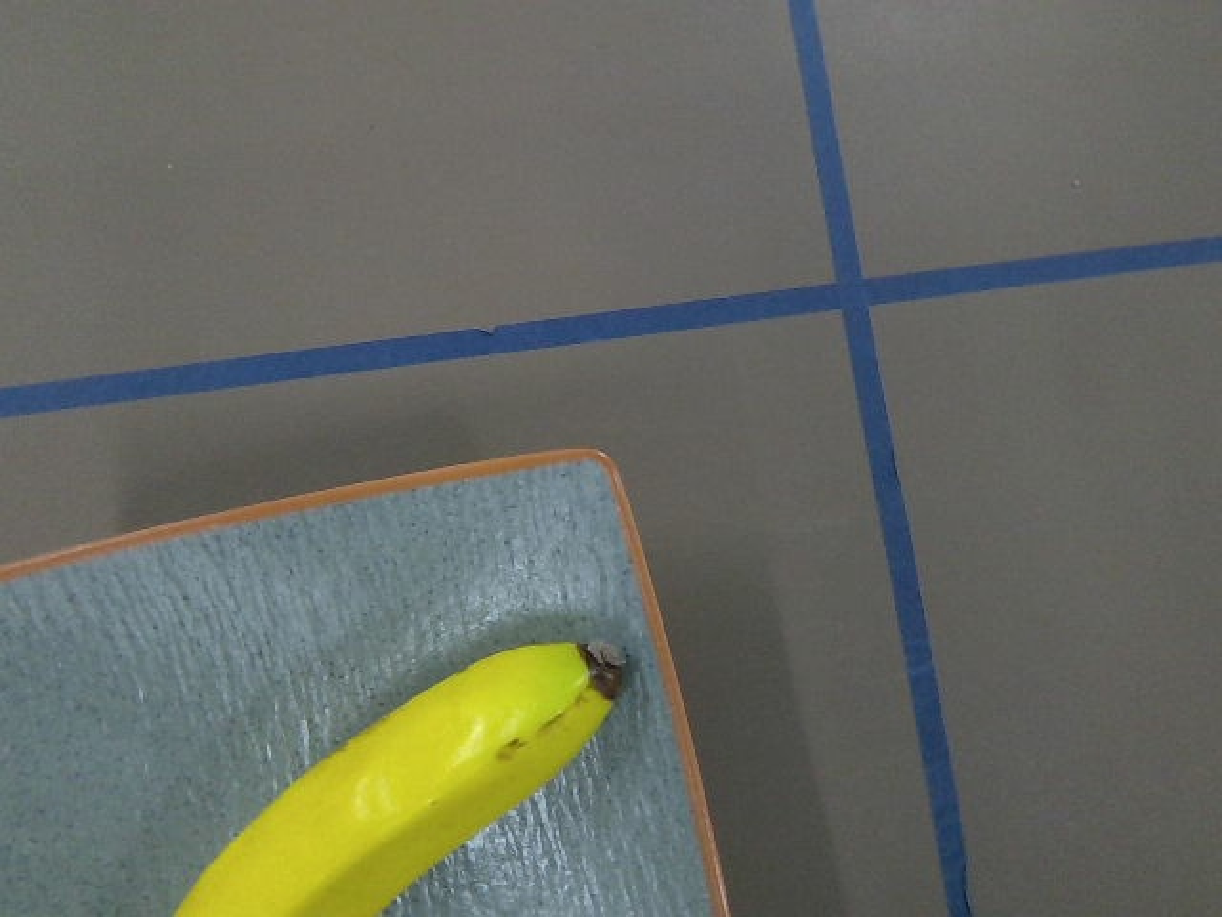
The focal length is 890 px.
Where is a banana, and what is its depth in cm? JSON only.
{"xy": [451, 759], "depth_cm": 22.8}
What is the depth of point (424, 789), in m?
0.227
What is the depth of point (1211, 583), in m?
0.333
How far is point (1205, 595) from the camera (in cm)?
33.3
